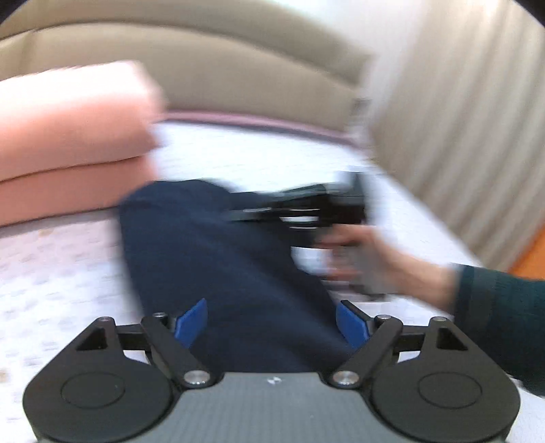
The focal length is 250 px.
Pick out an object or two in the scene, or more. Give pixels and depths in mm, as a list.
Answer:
- quilted floral bedspread (61, 273): 259 mm
- tan padded headboard (211, 78): 833 mm
- pink quilt (72, 136): 273 mm

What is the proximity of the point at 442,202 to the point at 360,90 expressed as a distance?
0.873 meters

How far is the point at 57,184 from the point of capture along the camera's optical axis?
295 mm

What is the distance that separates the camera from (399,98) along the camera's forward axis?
1.479 meters

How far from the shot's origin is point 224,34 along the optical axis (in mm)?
765

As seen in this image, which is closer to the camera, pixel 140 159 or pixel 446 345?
pixel 446 345

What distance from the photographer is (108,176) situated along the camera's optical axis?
0.349 meters

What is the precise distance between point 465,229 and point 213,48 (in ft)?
5.408

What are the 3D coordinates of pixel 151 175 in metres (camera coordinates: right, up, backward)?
(-0.208, 0.099, -0.399)

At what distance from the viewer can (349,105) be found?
128.5 centimetres

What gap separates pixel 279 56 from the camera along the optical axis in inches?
36.73

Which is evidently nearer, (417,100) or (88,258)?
(88,258)

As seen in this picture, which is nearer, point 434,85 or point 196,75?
point 196,75

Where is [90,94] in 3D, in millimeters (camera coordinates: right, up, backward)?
(-286, 219, -279)

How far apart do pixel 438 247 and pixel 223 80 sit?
1.030 m

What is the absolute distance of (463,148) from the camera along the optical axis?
3.780 ft

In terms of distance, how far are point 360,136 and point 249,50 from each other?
1.070 meters

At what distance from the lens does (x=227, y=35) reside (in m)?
0.771
